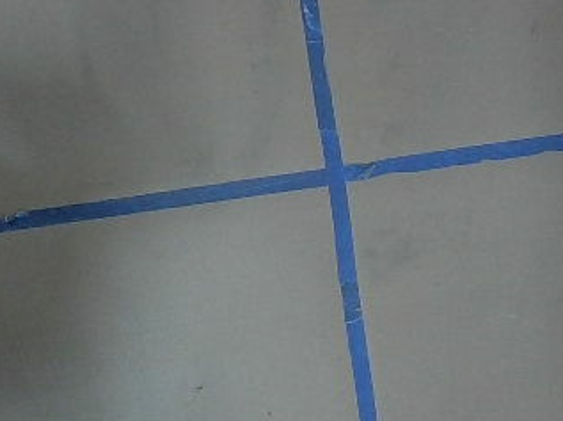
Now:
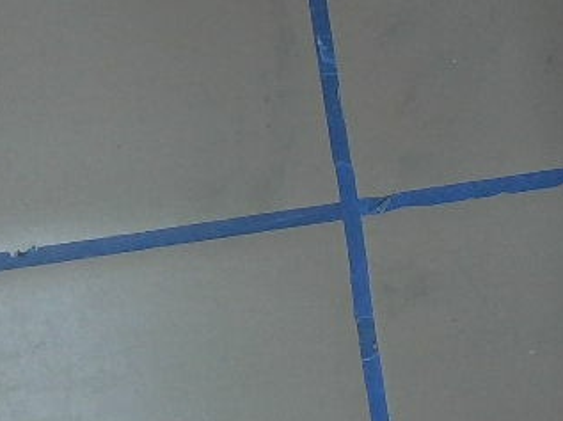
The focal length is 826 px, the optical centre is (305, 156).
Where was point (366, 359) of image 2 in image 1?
[350, 323]
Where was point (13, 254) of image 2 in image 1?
[2, 219]
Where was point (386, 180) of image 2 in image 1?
[371, 146]
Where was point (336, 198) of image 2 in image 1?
[321, 164]
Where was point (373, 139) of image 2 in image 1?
[358, 106]
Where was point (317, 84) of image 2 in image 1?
[303, 51]
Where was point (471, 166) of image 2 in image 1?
[454, 133]
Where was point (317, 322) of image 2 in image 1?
[301, 286]
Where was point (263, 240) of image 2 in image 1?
[249, 205]
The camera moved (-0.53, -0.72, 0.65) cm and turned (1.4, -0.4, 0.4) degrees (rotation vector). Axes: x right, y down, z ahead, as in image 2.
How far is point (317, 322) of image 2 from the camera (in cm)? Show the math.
Same point in image 1: (301, 286)
Lens distortion: small
Corrected for the turn = (301, 286) rotated by (-1.4, 0.4, -0.4) degrees = (308, 307)
Disparity in y = 307 − 322 = -15 px
Pixels from centre = 307 − 156 = 151 px
Depth = (focal length × move down − pixels from centre × move ahead) ÷ disparity = (826 × (-0.72) − 151 × 0.65) ÷ (-15) = (-594.72 − 98.15) ÷ (-15) = -692.87 ÷ (-15) = 46.2 cm
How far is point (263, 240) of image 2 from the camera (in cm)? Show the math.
Same point in image 1: (249, 205)
Lens distortion: small
Corrected for the turn = (249, 205) rotated by (-1.4, 0.4, -0.4) degrees = (255, 226)
Disparity in y = 226 − 240 = -14 px
Pixels from centre = 226 − 156 = 70 px
Depth = (focal length × move down − pixels from centre × move ahead) ÷ disparity = (826 × (-0.72) − 70 × 0.65) ÷ (-14) = (-594.72 − 45.5) ÷ (-14) = -640.22 ÷ (-14) = 45.7 cm
